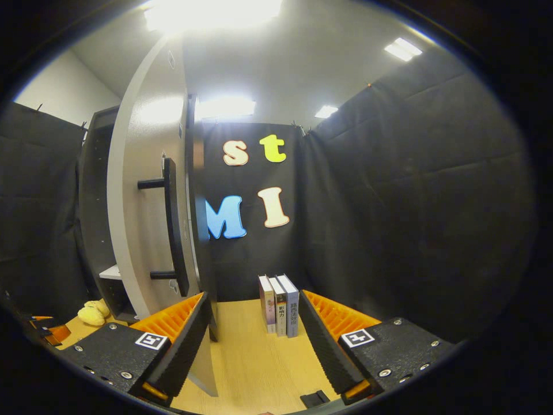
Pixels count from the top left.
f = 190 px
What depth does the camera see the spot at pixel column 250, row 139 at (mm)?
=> approximately 1350 mm
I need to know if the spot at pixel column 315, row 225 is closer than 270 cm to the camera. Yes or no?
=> yes
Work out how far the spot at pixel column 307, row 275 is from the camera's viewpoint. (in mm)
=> approximately 1207 mm
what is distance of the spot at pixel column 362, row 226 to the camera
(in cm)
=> approximately 88.2 cm
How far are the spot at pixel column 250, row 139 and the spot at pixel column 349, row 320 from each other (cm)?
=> approximately 145.4 cm
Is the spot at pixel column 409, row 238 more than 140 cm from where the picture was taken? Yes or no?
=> no
